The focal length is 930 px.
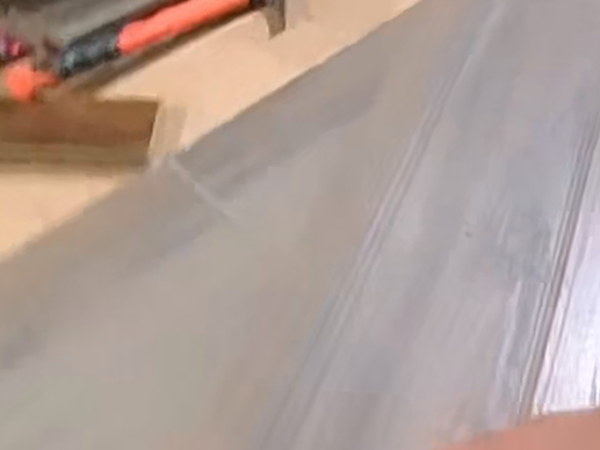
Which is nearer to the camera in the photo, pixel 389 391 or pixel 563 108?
pixel 389 391

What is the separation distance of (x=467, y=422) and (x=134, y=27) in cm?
41.9

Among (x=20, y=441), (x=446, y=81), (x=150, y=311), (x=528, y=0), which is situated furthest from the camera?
(x=528, y=0)

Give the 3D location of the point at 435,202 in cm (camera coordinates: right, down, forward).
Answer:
(8.9, -1.5, 60.6)

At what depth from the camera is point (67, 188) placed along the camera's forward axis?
634 mm

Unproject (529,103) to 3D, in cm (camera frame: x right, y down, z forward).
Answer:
(16.9, -8.9, 68.1)

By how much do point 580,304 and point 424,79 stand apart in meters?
0.251

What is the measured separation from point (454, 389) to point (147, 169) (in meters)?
0.271

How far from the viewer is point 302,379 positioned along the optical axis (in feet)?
1.637

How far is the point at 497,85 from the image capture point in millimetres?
698

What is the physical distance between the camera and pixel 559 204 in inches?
23.23

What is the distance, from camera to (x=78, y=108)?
680 mm

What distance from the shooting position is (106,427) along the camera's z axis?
0.477 metres

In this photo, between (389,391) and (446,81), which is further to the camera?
(446,81)

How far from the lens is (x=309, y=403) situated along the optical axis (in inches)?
19.17

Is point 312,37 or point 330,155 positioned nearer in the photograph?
point 330,155

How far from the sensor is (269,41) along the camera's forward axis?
0.774 meters

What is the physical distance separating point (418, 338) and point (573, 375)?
3.57 inches

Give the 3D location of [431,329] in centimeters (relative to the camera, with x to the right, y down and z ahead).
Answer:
(7.4, 5.9, 52.2)

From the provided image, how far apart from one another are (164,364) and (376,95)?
11.02 inches

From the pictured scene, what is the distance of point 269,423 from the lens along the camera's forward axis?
0.477 metres

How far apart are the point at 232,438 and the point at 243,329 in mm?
78

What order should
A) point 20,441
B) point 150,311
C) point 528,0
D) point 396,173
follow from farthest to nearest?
point 528,0, point 396,173, point 150,311, point 20,441
